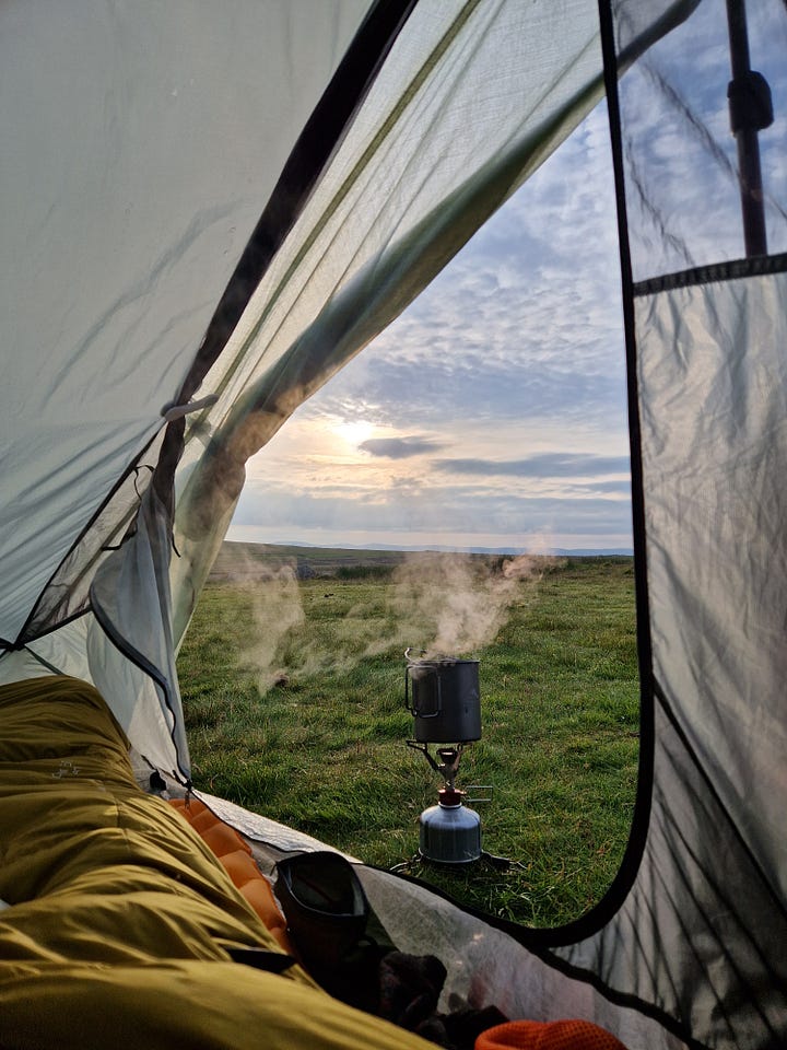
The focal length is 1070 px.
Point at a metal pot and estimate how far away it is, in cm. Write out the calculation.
Location: (444, 699)
Edge pixels: (433, 660), (457, 743)
Span in the image = √((457 − 433)² + (743 − 660)²) = 86 px
Physical span ≈ 12.0 cm
Depth = focal length × physical span ÷ span in the image = 1070 × 12.0 ÷ 86 = 149.3 cm
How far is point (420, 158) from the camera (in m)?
1.236
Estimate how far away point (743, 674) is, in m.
0.993
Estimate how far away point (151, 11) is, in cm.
117.1
